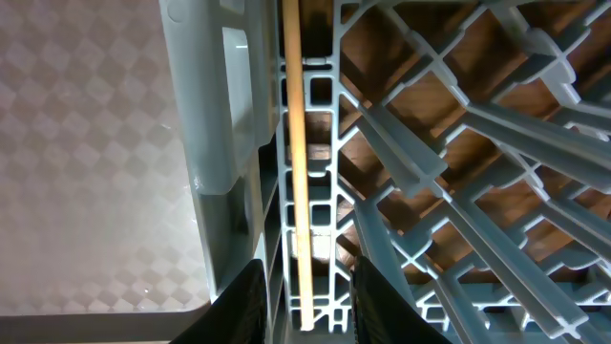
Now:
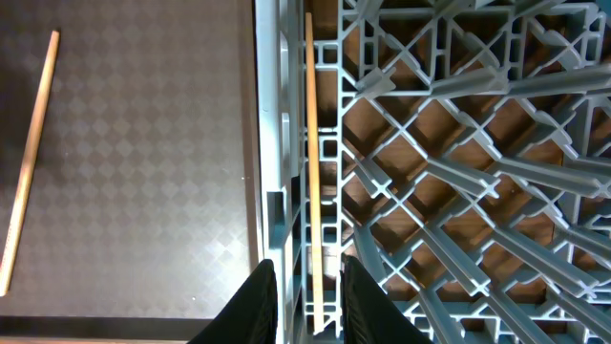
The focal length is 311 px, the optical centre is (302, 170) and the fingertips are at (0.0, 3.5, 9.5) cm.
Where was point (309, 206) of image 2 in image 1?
[291, 178]
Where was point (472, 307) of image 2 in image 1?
[498, 292]
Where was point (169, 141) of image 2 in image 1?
[71, 83]
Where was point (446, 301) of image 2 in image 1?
[465, 284]
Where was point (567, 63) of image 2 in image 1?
out of view
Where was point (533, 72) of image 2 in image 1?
out of view
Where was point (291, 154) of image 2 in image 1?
[255, 107]
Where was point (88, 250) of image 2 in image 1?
out of view
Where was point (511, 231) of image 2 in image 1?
[568, 204]
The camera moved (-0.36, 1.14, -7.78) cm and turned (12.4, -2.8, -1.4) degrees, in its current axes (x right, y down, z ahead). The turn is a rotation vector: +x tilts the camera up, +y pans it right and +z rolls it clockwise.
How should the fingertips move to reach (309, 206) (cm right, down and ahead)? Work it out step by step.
In image 1: (291, 178)
Lens distortion: small
Corrected for the turn = (291, 178) rotated by (-12.4, 2.8, 1.4) degrees = (305, 247)
Parallax in y = 247 - 206 = 41 px
Pixels from centre = 247 - 170 = 77 px
Depth = (focal length * move down - pixels from centre * move ahead) / parallax = (311 * 1.14 - 77 * (-7.78)) / 41 = (354.54 - (-599.06)) / 41 = 953.6 / 41 = 23.3 cm
Right of the camera = (x - centre x) * depth / focal length = (309 - 302) * 23.3 / 311 = 0.5 cm
Down from the camera = (y - centre y) * depth / focal length = (206 - 170) * 23.3 / 311 = 2.7 cm
From the fingertips = (right, down, depth) - fingertips = (0.5, 2.7, 23.3) - (0.0, 3.5, 9.5) = (0.5, -0.8, 13.8) cm
Is that point where the fingertips would close? no
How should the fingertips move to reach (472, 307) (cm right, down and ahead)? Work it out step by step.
In image 1: (498, 292)
Lens distortion: small
Corrected for the turn = (498, 292) rotated by (-12.4, 2.8, 1.4) degrees = (542, 391)
Parallax in y = 391 - 307 = 84 px
Pixels from centre = 391 - 170 = 221 px
Depth = (focal length * move down - pixels from centre * move ahead) / parallax = (311 * 1.14 - 221 * (-7.78)) / 84 = (354.54 - (-1719.38)) / 84 = 2073.92 / 84 = 24.7 cm
Right of the camera ≈ 13.6 cm
Down from the camera ≈ 11.0 cm
From the fingertips = (right, down, depth) - fingertips = (13.6, 11.0, 24.7) - (0.0, 3.5, 9.5) = (13.6, 7.5, 15.2) cm
Is that point where the fingertips would close? no
